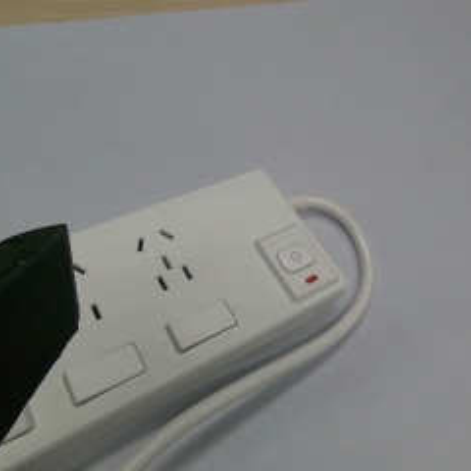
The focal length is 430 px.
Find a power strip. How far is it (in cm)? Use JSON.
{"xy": [209, 273], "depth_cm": 20.2}
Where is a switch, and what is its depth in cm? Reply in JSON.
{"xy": [101, 375], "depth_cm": 16.8}
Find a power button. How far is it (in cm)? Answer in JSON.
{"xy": [295, 256], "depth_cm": 21.3}
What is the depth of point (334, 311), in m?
0.229
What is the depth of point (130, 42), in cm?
33.2
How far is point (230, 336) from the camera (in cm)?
18.7
